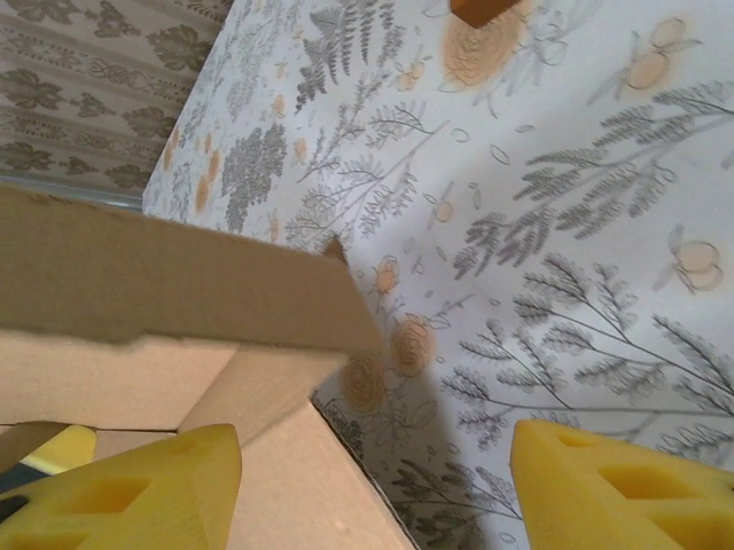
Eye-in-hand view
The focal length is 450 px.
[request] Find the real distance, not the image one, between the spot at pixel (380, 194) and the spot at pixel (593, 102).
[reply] Approximately 113 mm.
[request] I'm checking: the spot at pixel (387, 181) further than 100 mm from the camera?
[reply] Yes.
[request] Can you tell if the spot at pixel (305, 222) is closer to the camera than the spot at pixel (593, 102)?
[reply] No.
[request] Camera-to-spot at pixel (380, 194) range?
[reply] Approximately 238 mm.
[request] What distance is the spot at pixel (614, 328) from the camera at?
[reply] Approximately 140 mm.
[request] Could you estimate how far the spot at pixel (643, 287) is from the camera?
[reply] Approximately 134 mm.
